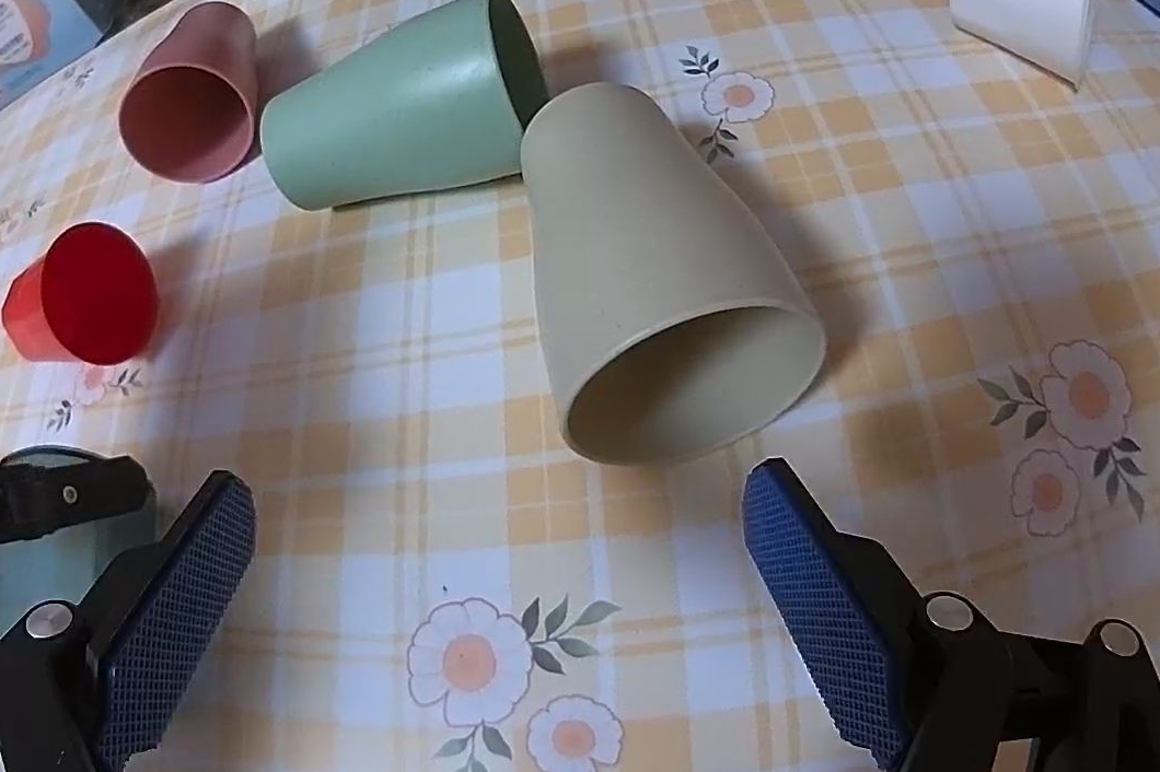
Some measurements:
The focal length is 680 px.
Of the beige cup near x=700, y=303 and the red cup near x=87, y=299, which sits deeper in the scene?
[1] the red cup
[2] the beige cup
[1] the red cup
Between the beige cup near x=700, y=303 and the green cup near x=433, y=106, what's the distance?
[1] 17.8 centimetres
[2] 12.6 centimetres
[3] 35.1 centimetres
[4] 25.0 centimetres
[2] 12.6 centimetres
What is the depth value of the green cup near x=433, y=106?
[1] 22.3 centimetres
[2] 7.2 centimetres
[3] 12.7 centimetres
[1] 22.3 centimetres
